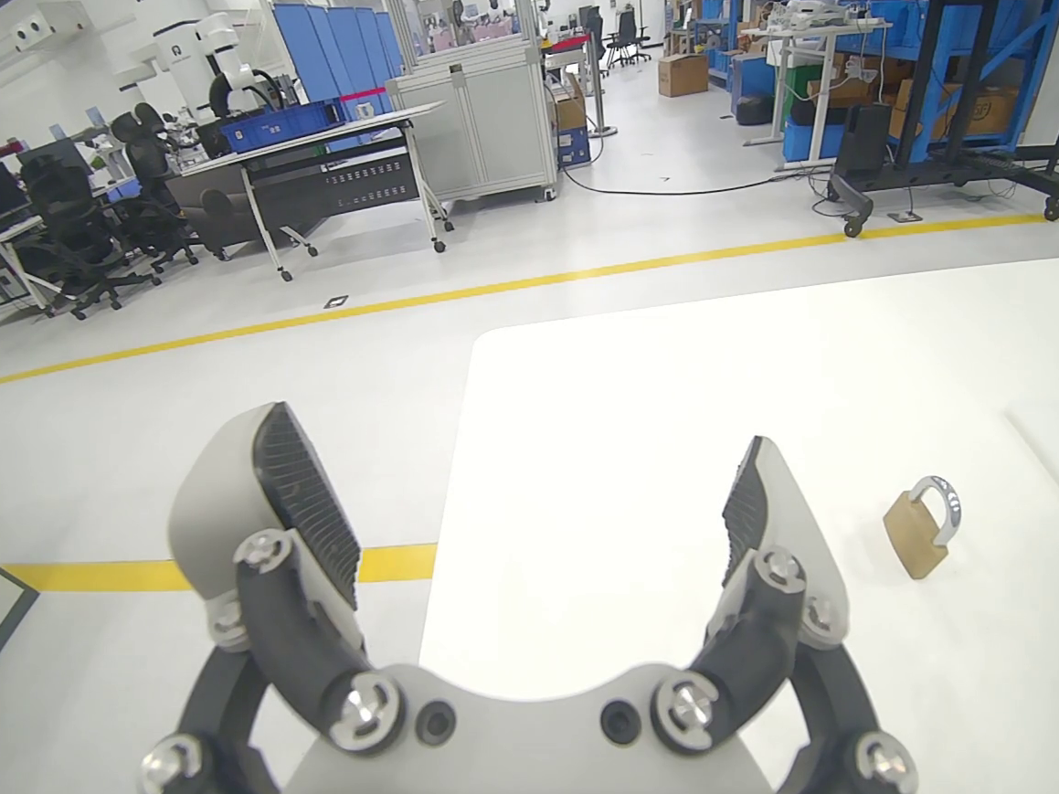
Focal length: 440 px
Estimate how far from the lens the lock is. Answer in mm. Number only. 248
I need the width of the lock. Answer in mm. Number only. 39
